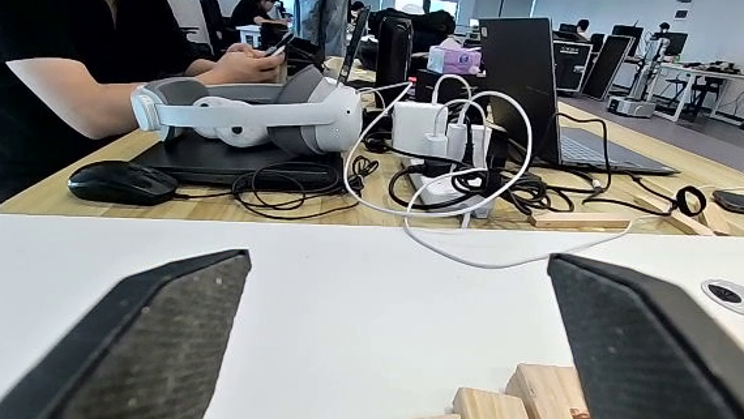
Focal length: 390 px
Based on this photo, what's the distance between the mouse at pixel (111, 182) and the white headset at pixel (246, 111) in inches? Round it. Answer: 6 inches
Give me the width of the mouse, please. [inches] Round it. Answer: 2 inches
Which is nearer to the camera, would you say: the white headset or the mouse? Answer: the mouse
